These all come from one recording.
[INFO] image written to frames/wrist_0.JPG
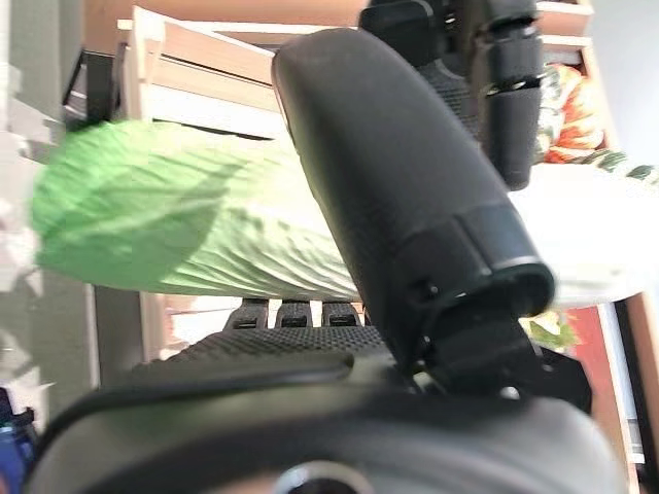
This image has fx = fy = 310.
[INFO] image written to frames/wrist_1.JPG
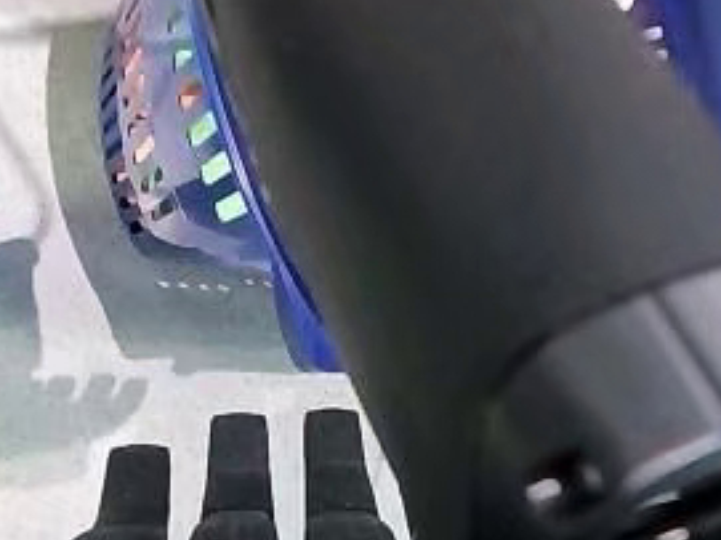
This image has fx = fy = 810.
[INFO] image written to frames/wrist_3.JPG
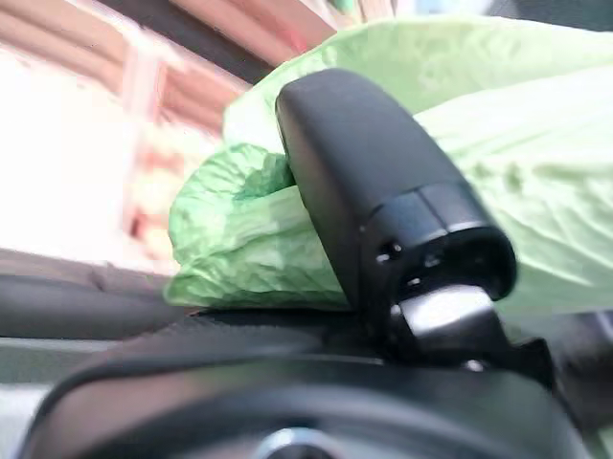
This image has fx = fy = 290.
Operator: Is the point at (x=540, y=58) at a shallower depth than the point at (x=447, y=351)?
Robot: no
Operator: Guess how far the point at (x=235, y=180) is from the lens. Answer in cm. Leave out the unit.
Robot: 11.4
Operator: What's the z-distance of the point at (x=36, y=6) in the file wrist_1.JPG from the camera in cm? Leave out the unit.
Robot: 52.0
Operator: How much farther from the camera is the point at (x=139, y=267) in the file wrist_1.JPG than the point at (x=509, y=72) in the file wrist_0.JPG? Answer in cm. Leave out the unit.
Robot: 40.8
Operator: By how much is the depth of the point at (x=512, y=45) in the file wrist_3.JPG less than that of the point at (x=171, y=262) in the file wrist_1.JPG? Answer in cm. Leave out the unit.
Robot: 45.2
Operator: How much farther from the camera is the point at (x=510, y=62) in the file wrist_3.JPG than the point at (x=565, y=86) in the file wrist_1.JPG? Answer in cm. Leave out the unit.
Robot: 3.9
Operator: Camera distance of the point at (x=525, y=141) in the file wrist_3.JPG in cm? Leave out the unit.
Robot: 9.0
